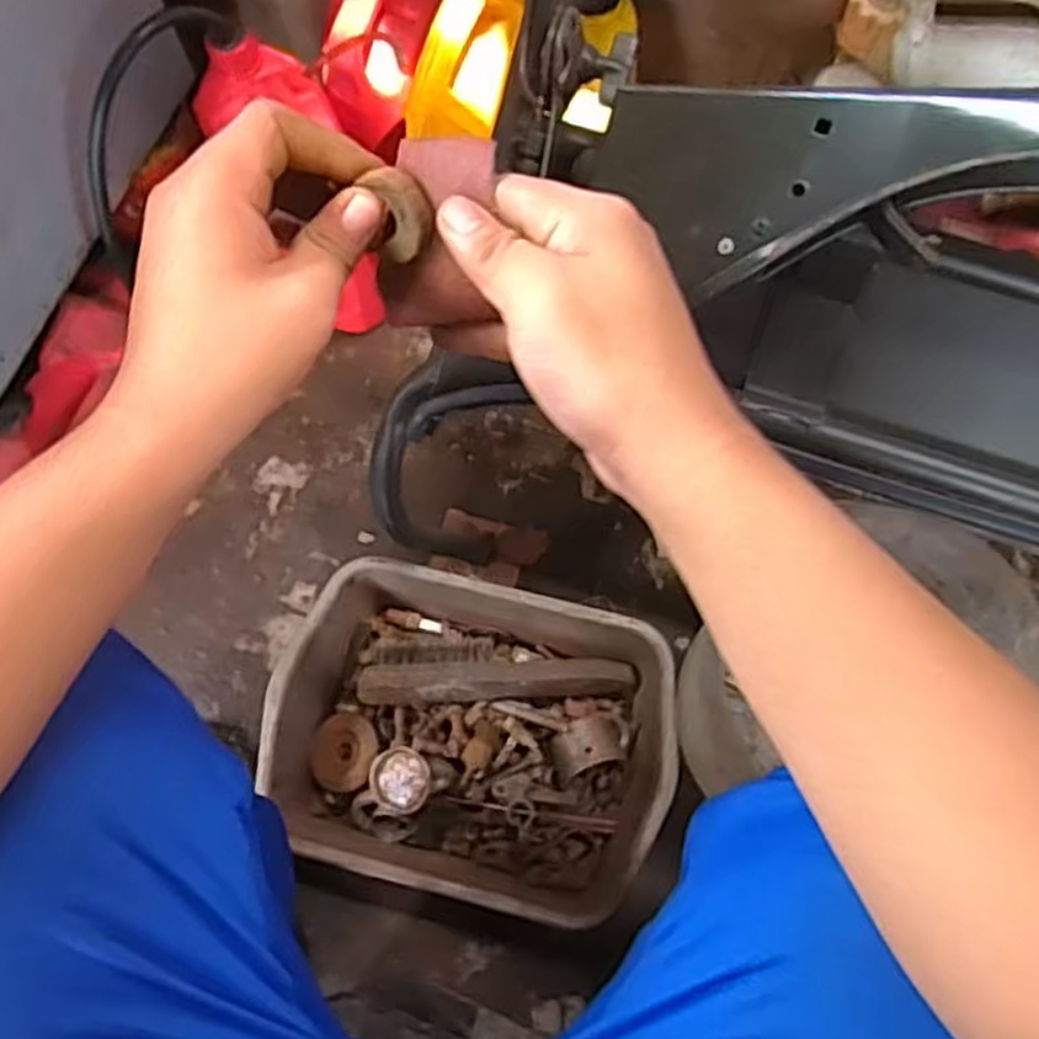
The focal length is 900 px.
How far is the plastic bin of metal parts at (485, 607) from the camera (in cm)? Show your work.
Endpoints: (266, 684), (673, 795)
True size ≈ 38.7 cm
Size in the image = √((673 - 266)² + (795 - 684)²) = 422 px
Depth = focal length × true size / size in the image = 900 × 38.7 / 422 = 82.5 cm
